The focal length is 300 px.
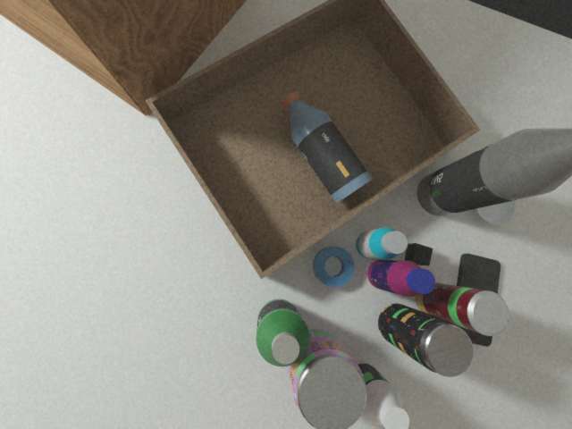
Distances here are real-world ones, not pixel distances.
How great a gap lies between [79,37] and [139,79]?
0.110 metres

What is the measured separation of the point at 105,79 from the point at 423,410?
27.29 inches

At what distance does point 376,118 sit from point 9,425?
0.729m

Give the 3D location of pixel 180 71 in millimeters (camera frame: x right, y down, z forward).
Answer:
(-176, -237, 495)

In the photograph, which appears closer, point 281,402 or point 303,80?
point 281,402

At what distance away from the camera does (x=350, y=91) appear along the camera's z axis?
52.6 centimetres

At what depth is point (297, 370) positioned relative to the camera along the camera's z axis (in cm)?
35.9

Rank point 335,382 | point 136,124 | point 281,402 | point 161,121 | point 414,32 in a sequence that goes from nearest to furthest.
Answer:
point 335,382, point 161,121, point 281,402, point 136,124, point 414,32

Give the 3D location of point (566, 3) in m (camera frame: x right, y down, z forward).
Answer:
(1.434, -1.082, 1.523)

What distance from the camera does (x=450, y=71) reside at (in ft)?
1.807

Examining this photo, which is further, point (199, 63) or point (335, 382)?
point (199, 63)

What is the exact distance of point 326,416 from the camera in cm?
33.6

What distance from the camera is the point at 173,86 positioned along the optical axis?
427 millimetres

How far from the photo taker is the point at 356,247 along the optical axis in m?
0.492

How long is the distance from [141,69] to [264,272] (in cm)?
33.0

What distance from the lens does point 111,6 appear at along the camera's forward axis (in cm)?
32.1

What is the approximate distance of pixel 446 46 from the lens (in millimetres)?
557
